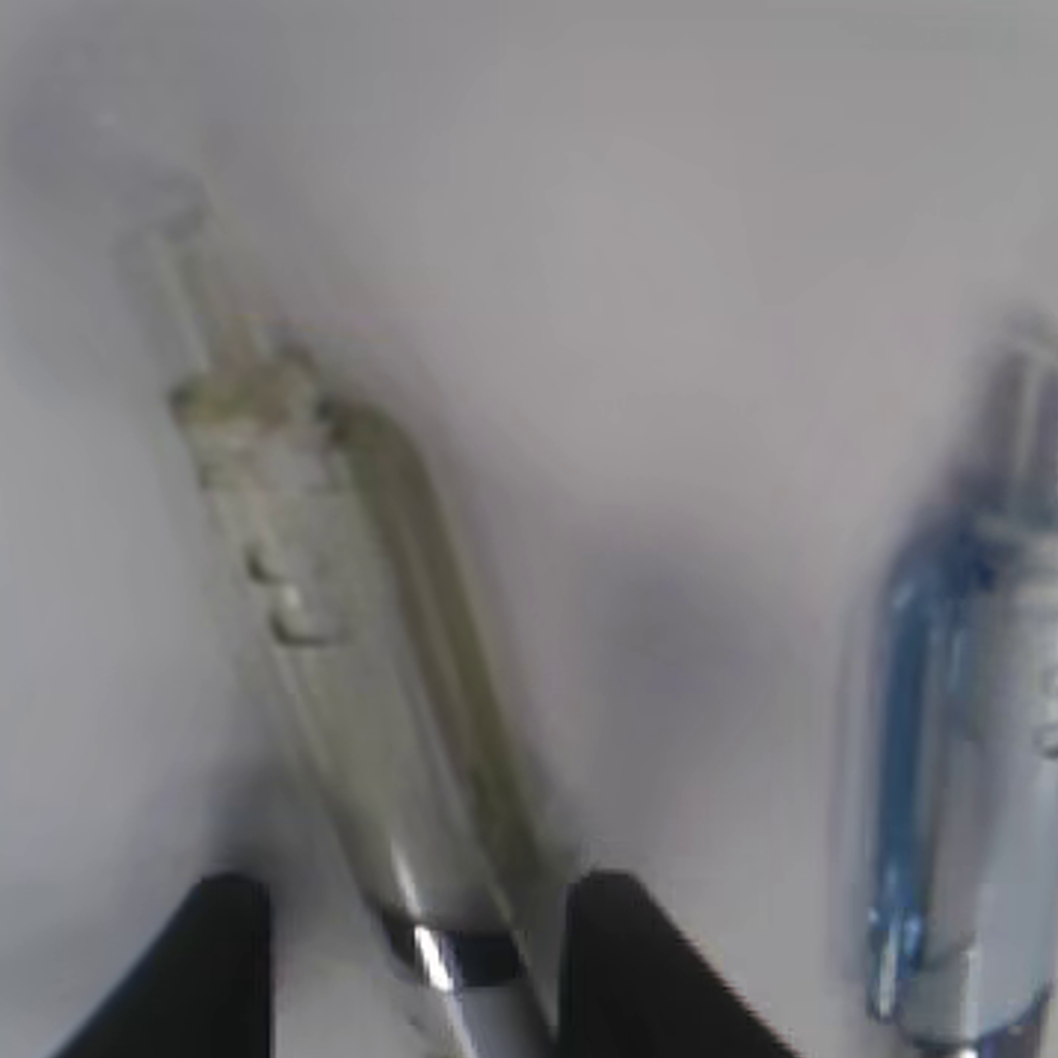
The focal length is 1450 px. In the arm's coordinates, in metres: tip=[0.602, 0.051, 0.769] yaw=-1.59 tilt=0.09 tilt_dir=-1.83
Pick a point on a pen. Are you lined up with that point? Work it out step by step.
Pen: pixel (1000, 614)
Where the gripper would land: (419, 981)
Error right in the image ≈ 0.044 m
Error up in the image ≈ 0.031 m
Image right, in the arm's axes = (cos(yaw), sin(yaw)) = (cos(-1.59), sin(-1.59)) = (-0.019, -1.000)
Image up, in the arm's axes = (-sin(yaw), cos(yaw)) = (1.000, -0.019)
Move = error right · image right + error up · image up = 0.044 · (-0.019, -1.000) + 0.031 · (1.000, -0.019) = (0.030, -0.045) m
Goal = tip + move = (0.602, 0.051) + (0.030, -0.045) = (0.632, 0.006) m
Length of the move = √(0.030² + (-0.045)²) = 0.054 m
Lined up (within 0.02 m)? 0.054 ≥ 0.02, so no
